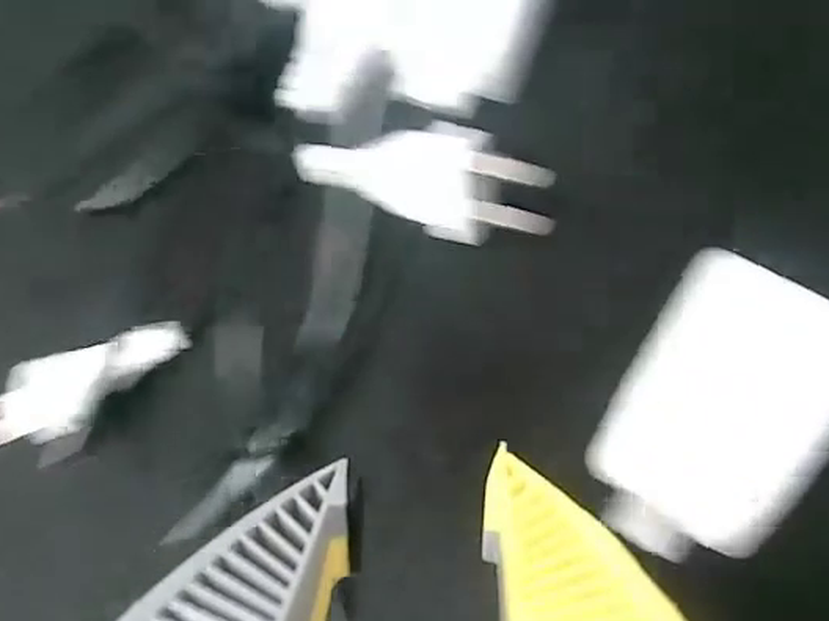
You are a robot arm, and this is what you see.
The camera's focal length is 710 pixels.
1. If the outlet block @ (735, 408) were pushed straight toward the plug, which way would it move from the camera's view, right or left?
left
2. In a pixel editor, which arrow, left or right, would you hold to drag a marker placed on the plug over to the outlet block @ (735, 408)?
right
